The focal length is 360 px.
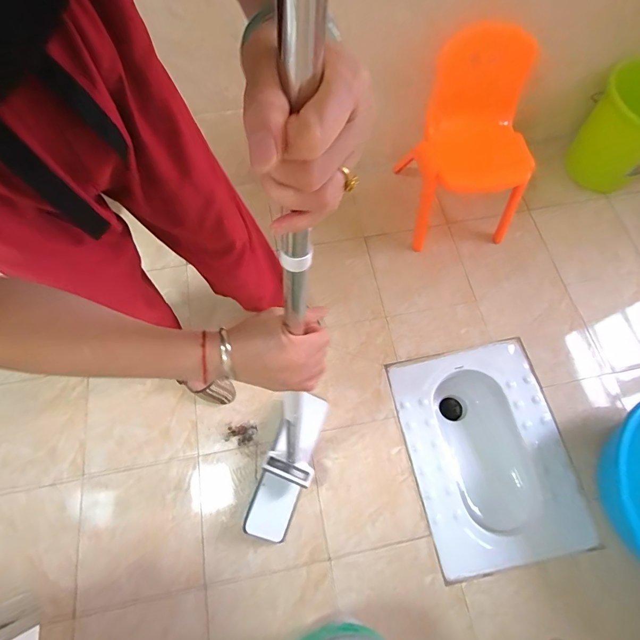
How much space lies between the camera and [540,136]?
1292mm

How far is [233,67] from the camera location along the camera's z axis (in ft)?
2.755

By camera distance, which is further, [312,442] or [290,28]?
[312,442]

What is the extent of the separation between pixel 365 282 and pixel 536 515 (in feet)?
2.598

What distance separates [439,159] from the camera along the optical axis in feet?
3.510

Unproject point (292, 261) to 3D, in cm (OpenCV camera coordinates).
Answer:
(-2.1, -4.4, 27.7)

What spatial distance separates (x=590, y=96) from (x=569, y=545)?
1.355m

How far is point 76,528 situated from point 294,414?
74.3cm

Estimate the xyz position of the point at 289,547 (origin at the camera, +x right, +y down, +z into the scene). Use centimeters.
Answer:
(-7.4, 55.1, 88.1)

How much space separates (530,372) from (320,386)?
2.041 ft

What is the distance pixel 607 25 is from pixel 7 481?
2.184m

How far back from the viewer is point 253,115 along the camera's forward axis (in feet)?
0.561

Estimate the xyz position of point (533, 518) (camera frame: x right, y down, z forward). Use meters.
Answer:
(0.565, 0.524, 0.962)

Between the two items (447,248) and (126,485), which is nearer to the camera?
(126,485)

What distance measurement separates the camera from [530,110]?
1.270 meters

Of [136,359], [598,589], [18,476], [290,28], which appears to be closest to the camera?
[290,28]

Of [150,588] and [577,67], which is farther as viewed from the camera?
[577,67]

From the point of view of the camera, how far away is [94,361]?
0.301 m

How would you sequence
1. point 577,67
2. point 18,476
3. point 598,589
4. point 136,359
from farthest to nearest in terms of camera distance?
1. point 577,67
2. point 18,476
3. point 598,589
4. point 136,359

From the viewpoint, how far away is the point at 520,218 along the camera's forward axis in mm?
1256

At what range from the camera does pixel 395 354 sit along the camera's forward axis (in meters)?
1.091

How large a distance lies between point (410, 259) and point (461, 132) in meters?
0.388

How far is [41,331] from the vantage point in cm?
28.8
